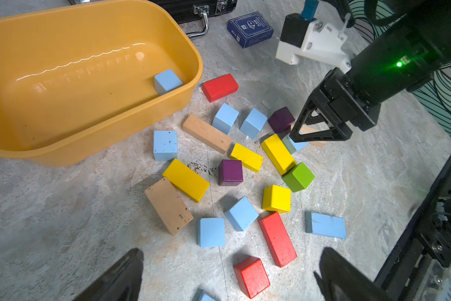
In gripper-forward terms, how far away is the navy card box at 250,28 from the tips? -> 38.7 cm
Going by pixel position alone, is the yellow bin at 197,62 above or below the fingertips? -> above
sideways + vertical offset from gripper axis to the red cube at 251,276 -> 2.3 cm to the right, then 12.5 cm down
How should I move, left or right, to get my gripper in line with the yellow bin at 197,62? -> left
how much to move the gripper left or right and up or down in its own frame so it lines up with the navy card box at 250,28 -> 4.1 cm to the right, then 13.6 cm up
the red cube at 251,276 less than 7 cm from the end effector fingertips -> no
